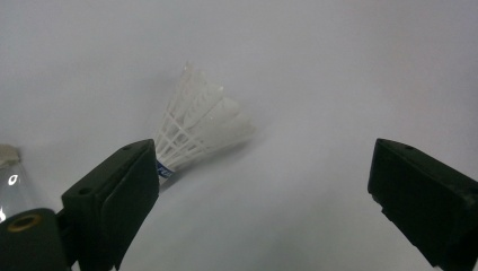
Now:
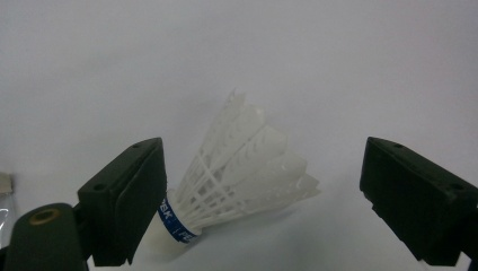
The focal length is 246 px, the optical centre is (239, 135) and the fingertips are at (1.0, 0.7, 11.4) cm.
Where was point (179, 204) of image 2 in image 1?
[160, 153]
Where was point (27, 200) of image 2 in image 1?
[34, 166]
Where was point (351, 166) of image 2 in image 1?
[289, 118]
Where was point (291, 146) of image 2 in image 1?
[241, 107]
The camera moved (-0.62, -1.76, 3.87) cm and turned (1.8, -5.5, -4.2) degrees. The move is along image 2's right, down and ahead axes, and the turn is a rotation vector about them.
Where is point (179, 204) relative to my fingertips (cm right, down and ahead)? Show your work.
In image 1: (160, 153)
Lens distortion: small
Corrected for the turn = (160, 153) rotated by (-1.8, 5.5, 4.2) degrees = (184, 155)
Shift in y = 155 − 204 = -49 px
Pixels from centre = 155 − 135 = 20 px
Depth = (focal length × move down − pixels from centre × move ahead) ÷ shift = (246 × (-1.76) − 20 × 3.87) ÷ (-49) = (-432.96 − 77.4) ÷ (-49) = -510.36 ÷ (-49) = 10.4 cm
Right of the camera = (x − centre x) × depth ÷ focal length = (179 − 239) × 10.4 ÷ 246 = -2.5 cm
Down from the camera = (y − centre y) × depth ÷ focal length = (204 − 135) × 10.4 ÷ 246 = 2.9 cm
From the fingertips = (right, down, depth) − fingertips = (-2.5, 2.9, 10.4) − (1.0, 0.7, 11.4) = (-3.5, 2.2, -1.0) cm
Between the fingers? no
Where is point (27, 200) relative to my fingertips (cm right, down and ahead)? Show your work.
In image 1: (34, 166)
Lens distortion: small
Corrected for the turn = (34, 166) rotated by (-1.8, 5.5, 4.2) degrees = (69, 158)
Shift in x = 69 − 27 = 42 px
Pixels from centre = 69 − 239 = -170 px
Depth = (focal length × move right − pixels from centre × move ahead) ÷ shift = (246 × (-0.62) − (-170) × 3.87) ÷ 42 = (-152.52 − (-657.9)) ÷ 42 = 505.38 ÷ 42 = 12.0 cm
Right of the camera ≈ -10.5 cm
Down from the camera ≈ 3.2 cm
From the fingertips = (right, down, depth) − fingertips = (-10.5, 3.2, 12.0) − (1.0, 0.7, 11.4) = (-11.5, 2.5, 0.6) cm
Between the fingers? no
